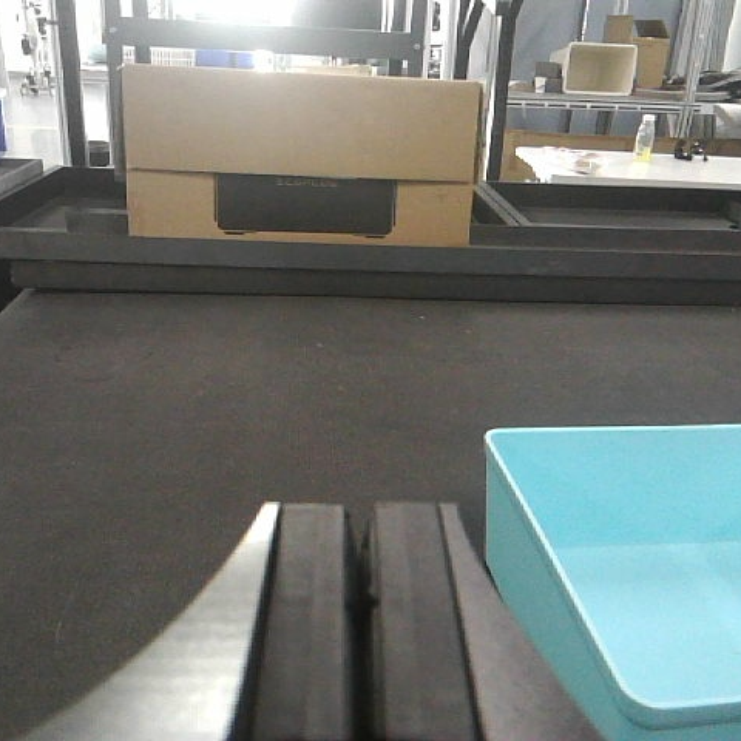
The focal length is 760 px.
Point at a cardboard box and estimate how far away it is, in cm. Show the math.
Position in the image: (300, 155)
Endpoints: (124, 150), (482, 165)
Apparent span = sqrt((482 - 124)**2 + (165 - 150)**2) = 358 px
Actual span ~ 46.3 cm
Distance from the camera = focal length * actual span / apparent span = 760 * 46.3 / 358 = 98.3 cm
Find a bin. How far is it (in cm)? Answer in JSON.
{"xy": [686, 571], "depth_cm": 54.8}
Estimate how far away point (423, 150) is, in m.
1.01
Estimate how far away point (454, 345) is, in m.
0.91
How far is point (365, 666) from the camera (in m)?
0.09
